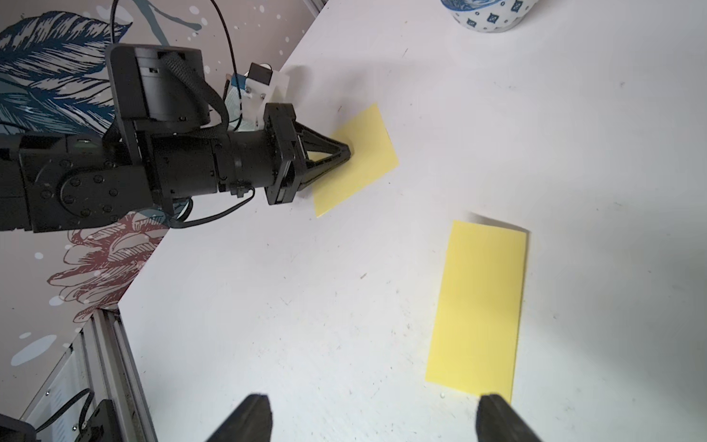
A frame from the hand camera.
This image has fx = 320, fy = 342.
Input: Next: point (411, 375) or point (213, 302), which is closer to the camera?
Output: point (411, 375)
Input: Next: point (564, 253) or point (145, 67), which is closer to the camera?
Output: point (564, 253)
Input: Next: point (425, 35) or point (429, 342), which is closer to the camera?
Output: point (429, 342)
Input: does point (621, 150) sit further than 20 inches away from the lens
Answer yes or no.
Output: No
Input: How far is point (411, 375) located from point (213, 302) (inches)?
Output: 11.7
